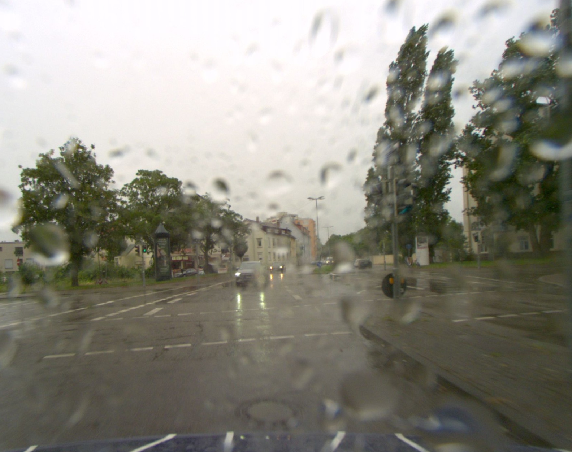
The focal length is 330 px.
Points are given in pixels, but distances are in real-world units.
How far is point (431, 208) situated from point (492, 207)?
6555 mm

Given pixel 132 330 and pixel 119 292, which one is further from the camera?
pixel 119 292

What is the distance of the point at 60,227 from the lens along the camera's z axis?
28.2 metres

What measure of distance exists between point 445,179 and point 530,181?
8.36m

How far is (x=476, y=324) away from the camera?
8.22m

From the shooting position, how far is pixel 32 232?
21.8m

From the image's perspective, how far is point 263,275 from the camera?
863 inches

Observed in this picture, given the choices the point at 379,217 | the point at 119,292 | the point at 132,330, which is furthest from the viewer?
the point at 379,217

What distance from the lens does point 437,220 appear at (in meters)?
50.1

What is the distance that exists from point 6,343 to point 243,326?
18.7 ft

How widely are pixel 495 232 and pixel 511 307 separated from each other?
166ft

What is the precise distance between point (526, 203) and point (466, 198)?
56.4ft

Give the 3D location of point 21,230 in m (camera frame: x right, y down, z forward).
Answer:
(-21.73, 0.15, 23.92)

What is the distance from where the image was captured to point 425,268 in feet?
127

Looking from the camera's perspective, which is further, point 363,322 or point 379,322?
point 363,322

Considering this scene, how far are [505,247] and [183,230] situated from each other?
4705 centimetres

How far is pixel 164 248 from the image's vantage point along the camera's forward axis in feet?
92.5

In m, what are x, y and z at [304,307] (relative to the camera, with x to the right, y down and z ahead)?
(0.54, 2.84, 11.44)

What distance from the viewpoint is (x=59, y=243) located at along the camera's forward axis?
957 inches

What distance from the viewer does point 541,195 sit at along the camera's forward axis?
4543cm

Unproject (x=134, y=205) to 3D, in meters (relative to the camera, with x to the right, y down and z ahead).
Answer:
(-16.21, -2.20, 33.07)

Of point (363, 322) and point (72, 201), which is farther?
point (72, 201)

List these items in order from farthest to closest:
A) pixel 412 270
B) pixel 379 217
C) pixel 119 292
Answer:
pixel 379 217
pixel 412 270
pixel 119 292
